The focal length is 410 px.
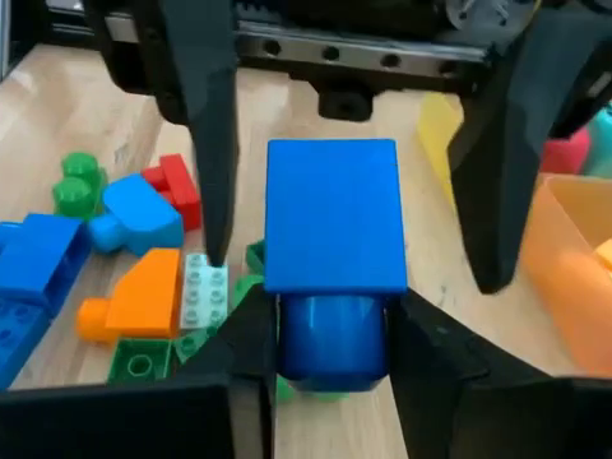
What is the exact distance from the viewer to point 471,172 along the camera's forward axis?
0.13m

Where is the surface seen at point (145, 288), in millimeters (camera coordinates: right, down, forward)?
(-101, 37, 257)

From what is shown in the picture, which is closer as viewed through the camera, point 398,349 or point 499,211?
point 398,349

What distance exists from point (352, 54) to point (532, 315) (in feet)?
0.94

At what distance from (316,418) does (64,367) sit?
15.7 centimetres

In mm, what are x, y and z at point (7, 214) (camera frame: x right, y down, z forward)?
(-236, -12, 315)

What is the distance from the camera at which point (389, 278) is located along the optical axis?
0.313 feet

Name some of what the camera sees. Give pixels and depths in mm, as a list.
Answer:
- round stud (325,347): 92 mm

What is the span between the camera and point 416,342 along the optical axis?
8.2 cm

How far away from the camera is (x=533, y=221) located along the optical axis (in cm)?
36.0

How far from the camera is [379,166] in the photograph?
10.5 cm

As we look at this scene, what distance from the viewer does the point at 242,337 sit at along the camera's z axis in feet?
0.24

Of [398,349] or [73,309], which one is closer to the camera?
[398,349]

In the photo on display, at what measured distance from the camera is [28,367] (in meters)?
0.24

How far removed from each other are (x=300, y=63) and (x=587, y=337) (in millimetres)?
286

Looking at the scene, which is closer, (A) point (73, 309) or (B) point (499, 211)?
(B) point (499, 211)

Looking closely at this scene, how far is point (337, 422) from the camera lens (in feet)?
0.83

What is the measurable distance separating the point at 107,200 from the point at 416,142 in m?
0.34
